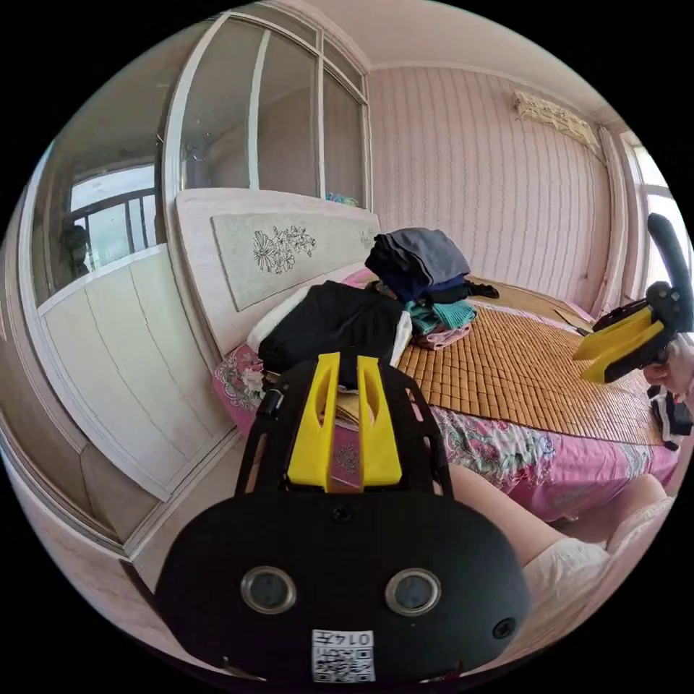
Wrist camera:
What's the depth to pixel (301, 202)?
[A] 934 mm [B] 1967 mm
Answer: [A] 934 mm
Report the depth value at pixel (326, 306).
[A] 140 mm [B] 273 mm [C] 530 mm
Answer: [C] 530 mm
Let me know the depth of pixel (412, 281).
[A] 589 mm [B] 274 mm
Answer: [A] 589 mm
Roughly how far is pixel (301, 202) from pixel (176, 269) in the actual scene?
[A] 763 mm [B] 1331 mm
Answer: [A] 763 mm
